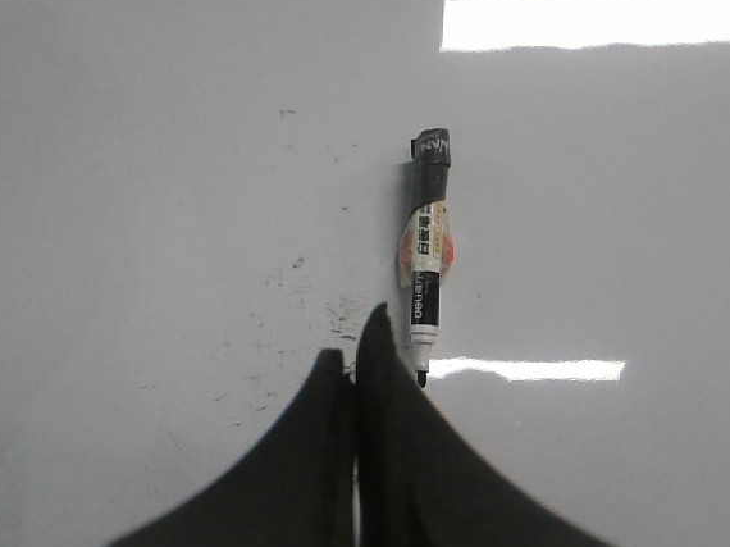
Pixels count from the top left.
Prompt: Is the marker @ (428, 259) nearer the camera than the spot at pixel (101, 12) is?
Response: yes

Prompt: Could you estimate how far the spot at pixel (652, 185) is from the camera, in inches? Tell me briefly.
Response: Looking through the camera, the spot at pixel (652, 185) is about 14.1 inches away.

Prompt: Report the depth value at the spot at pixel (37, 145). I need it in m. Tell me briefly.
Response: Relative to the camera, the spot at pixel (37, 145) sits at a depth of 0.366 meters.

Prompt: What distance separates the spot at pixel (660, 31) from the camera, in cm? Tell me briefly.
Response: Relative to the camera, the spot at pixel (660, 31) sits at a depth of 37.7 centimeters.

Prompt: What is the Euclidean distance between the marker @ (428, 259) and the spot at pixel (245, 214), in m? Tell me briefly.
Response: The marker @ (428, 259) and the spot at pixel (245, 214) are 0.109 meters apart.

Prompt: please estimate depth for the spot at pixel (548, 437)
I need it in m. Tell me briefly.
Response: Measured from the camera, the spot at pixel (548, 437) is 0.330 meters away.

